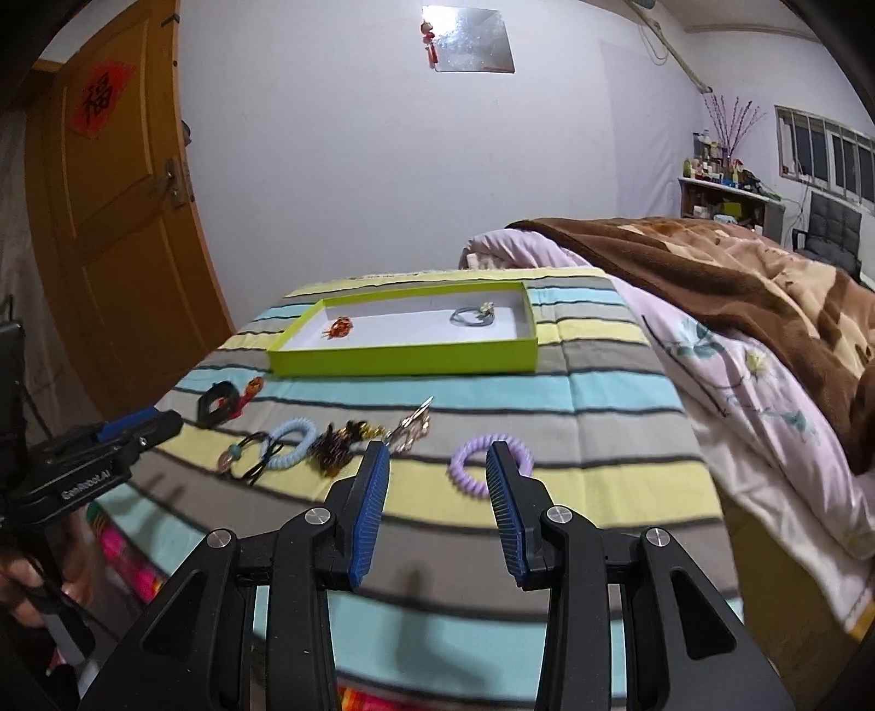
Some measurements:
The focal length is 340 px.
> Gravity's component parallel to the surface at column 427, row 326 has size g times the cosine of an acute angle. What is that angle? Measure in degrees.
About 89 degrees
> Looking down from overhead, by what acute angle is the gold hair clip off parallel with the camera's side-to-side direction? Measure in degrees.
About 46 degrees
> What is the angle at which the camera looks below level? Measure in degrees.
About 31 degrees
